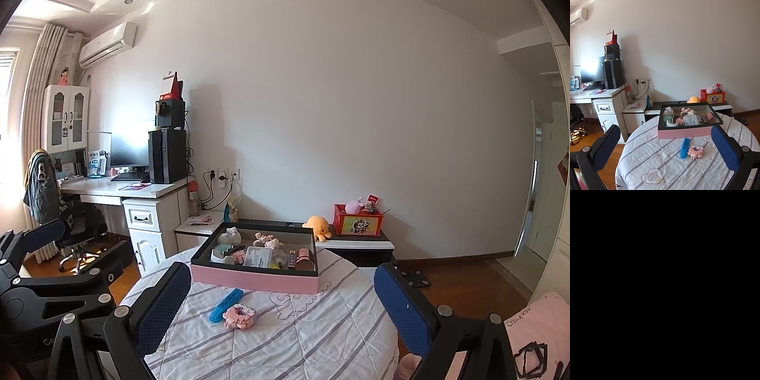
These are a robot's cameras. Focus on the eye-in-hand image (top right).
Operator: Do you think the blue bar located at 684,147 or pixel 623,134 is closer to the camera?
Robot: Going with the blue bar located at 684,147.
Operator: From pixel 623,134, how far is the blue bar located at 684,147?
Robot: approx 119.4 cm
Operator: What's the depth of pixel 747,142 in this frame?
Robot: Roughly 32.3 cm.
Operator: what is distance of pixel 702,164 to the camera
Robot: Somewhere near 28.6 cm.
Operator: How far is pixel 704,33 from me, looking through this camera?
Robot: It's about 139.7 cm away.
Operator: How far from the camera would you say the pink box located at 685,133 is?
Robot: About 42.8 cm from the camera.
